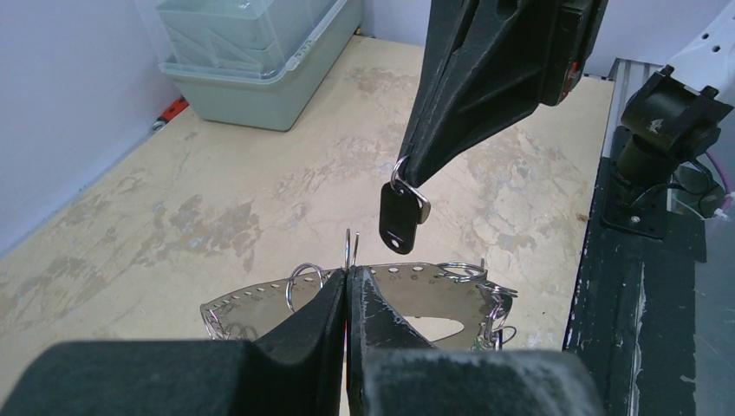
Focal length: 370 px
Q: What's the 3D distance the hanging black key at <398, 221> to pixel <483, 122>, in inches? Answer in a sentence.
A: Going straight from the hanging black key at <398, 221> to pixel <483, 122> covers 2.5 in.
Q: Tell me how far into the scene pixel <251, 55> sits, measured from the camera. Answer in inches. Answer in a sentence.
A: The distance from the camera to pixel <251, 55> is 20.4 in.
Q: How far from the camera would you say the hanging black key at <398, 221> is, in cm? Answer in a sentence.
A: The distance from the camera to the hanging black key at <398, 221> is 18.7 cm.
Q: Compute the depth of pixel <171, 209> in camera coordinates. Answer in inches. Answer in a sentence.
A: The camera is separated from pixel <171, 209> by 21.4 in.
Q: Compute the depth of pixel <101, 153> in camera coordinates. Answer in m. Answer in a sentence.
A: Pixel <101, 153> appears at a camera distance of 0.630 m.
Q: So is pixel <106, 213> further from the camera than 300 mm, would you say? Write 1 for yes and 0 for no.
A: 1
